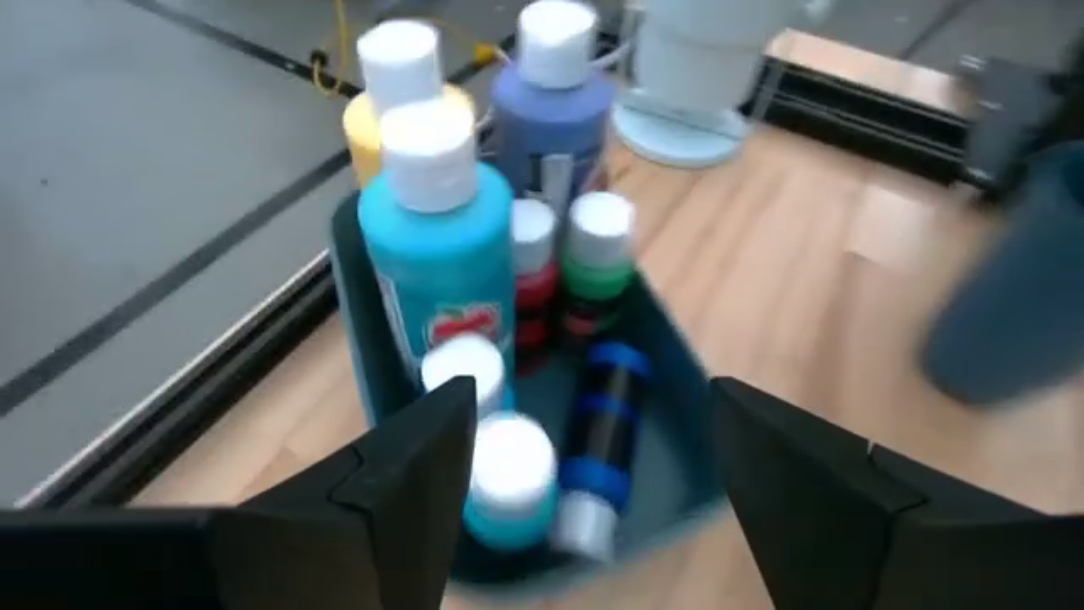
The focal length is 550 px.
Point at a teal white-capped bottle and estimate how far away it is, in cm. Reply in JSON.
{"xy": [434, 204], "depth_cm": 15.9}
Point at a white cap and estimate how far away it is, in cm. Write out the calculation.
Position in the image: (566, 44)
Edge pixels: (517, 44), (595, 44)
Apparent size = 595 − 517 = 78 px
Actual size ≈ 2.9 cm
Distance from the camera = focal length × actual size ÷ apparent size = 550 × 2.9 ÷ 78 = 20.4 cm
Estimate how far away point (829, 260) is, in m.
0.360
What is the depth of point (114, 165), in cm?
165.5
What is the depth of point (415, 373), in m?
0.214
